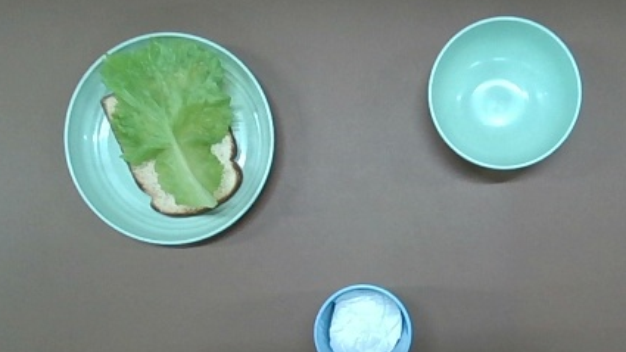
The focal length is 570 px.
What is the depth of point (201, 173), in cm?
52.3
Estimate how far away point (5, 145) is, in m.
0.563
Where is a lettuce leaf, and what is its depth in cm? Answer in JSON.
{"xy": [173, 115], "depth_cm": 52.5}
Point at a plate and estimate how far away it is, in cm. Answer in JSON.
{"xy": [100, 174], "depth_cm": 54.8}
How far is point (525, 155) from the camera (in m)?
0.529
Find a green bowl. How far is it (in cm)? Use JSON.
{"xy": [504, 90], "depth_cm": 54.2}
